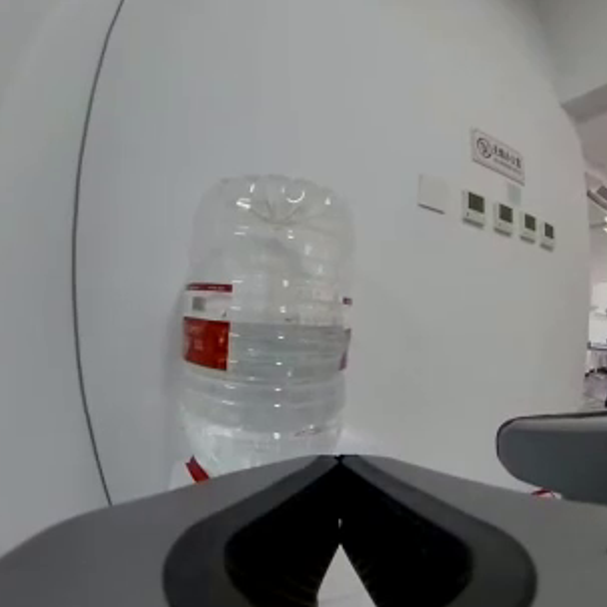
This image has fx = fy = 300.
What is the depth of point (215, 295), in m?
0.350
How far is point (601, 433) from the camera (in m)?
0.080
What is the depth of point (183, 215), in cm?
52.0
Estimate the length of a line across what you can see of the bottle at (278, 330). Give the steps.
Actual span ~ 22.7 cm
Opposite edges: (182, 326), (350, 333)
Span in the image = sqrt((350 - 182)**2 + (333 - 326)**2) = 168 px
